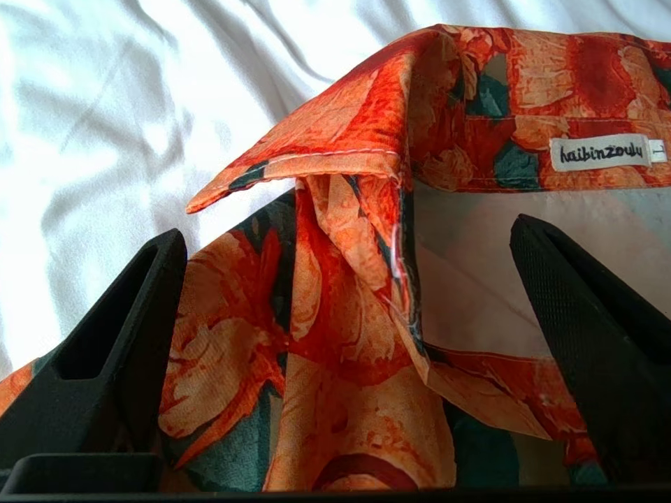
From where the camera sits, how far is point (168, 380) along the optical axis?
0.403 ft

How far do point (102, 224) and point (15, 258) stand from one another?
0.033 m

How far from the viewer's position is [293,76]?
0.675 ft

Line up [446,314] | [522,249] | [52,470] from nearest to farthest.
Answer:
[52,470] → [522,249] → [446,314]

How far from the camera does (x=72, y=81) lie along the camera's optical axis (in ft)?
0.595

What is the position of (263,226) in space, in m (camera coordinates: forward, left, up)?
(0.146, 0.024, 0.008)

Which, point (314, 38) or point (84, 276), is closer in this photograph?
point (84, 276)

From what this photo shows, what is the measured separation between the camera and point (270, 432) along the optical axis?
0.138 meters

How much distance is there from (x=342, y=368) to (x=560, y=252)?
7.3 centimetres

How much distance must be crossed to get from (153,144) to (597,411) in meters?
0.169

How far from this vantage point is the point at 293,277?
149 mm

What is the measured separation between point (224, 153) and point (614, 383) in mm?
148

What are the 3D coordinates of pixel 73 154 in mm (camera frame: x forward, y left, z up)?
(172, 103, 38)

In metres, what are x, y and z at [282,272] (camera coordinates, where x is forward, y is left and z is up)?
(0.149, 0.018, -0.007)

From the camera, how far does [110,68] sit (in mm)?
185

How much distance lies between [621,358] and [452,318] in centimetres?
9.2

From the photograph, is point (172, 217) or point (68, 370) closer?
point (68, 370)

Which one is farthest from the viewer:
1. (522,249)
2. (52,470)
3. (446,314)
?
(446,314)

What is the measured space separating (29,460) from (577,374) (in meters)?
0.106

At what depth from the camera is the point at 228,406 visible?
0.434 feet

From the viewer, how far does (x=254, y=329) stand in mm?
140

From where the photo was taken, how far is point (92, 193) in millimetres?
168
